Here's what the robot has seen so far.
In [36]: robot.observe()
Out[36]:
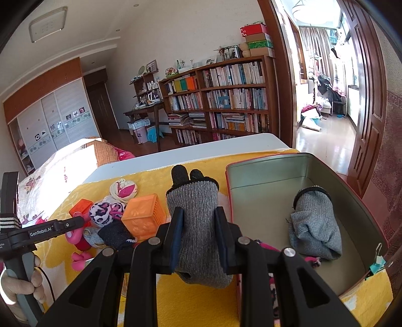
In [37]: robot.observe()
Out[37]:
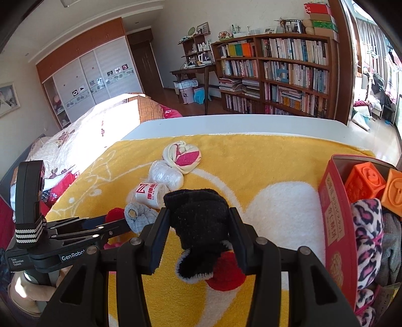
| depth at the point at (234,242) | 0.1m |
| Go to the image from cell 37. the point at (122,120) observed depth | 1.1m |
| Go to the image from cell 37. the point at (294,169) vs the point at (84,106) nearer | the point at (294,169) |
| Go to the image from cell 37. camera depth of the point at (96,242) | 0.1m |
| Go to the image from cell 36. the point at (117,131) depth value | 4.7m |
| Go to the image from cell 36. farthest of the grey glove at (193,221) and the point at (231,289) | the point at (231,289) |
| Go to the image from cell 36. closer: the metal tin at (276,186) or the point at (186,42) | the metal tin at (276,186) |
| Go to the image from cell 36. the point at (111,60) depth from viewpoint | 3.2m |
